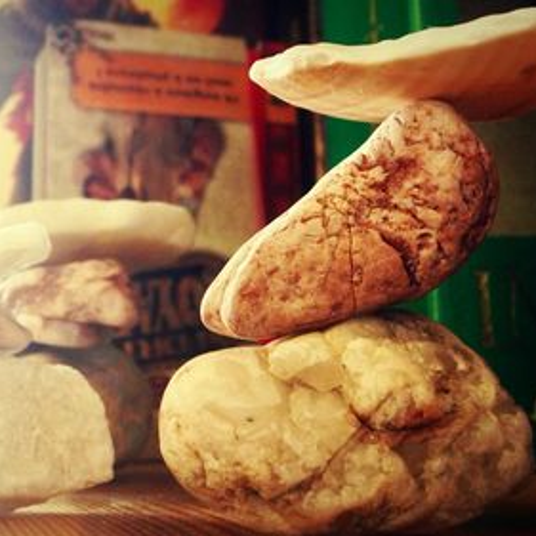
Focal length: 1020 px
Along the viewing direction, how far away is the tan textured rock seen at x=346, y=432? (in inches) roughly 7.3 inches
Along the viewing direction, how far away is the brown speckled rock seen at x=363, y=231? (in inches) roughly 7.7 inches
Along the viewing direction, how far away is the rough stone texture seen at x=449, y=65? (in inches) roughly 7.4 inches
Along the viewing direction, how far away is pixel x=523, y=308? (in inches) roughly 10.3 inches
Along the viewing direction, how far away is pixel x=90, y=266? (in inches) roughly 11.3 inches
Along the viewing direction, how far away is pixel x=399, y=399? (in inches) roughly 7.2 inches
